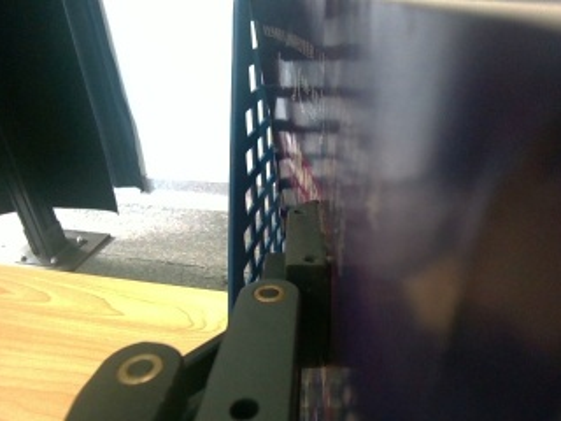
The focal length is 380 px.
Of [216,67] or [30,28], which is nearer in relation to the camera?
[30,28]

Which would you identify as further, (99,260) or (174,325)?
(99,260)

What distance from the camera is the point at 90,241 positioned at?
1614 mm

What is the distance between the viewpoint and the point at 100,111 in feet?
5.53

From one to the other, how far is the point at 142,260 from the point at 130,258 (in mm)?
52

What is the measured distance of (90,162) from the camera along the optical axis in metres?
1.40

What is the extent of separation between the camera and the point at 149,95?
1700 mm

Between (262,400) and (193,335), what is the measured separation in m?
0.31

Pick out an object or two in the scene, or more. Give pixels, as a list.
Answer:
- blurred dark cover (502, 218)

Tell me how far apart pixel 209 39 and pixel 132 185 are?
2.663ft

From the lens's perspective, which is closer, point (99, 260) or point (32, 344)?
point (32, 344)

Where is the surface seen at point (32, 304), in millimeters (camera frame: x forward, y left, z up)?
(389, 243, -92)

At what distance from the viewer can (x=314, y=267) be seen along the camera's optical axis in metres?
0.09

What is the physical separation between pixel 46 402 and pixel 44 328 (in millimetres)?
84

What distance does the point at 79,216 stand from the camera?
1800 millimetres

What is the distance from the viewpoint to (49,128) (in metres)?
1.33

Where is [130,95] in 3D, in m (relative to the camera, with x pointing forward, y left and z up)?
(1.716, 0.656, 0.506)

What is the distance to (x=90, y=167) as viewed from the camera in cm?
140.8
